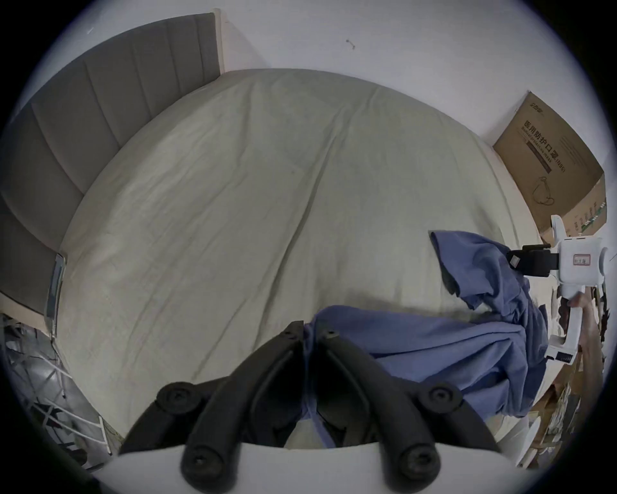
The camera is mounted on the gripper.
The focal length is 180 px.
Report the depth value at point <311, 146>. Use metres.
0.257 m
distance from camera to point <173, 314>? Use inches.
5.6 in
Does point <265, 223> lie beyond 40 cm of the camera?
nope
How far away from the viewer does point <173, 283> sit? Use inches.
6.1 in
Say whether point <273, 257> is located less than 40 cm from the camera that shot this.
yep
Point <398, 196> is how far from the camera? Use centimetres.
23.0 cm
